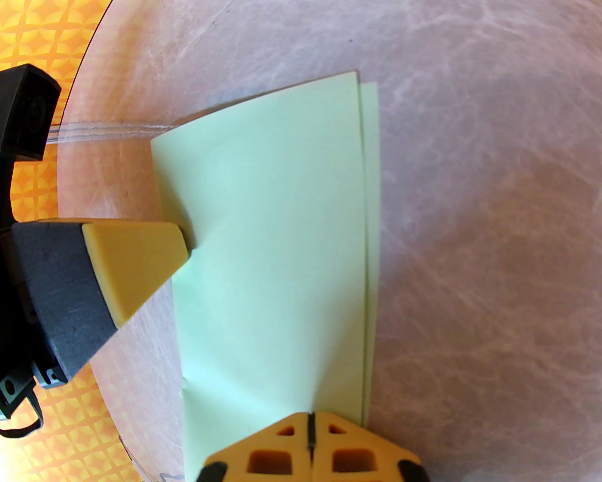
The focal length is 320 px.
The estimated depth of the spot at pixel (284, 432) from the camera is 8 cm.
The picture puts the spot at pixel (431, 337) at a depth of 6 cm.
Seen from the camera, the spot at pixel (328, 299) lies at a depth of 8 cm.
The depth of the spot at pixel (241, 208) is 9 cm.
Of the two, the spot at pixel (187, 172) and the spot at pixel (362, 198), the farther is the spot at pixel (187, 172).
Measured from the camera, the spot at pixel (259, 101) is 8 cm away.
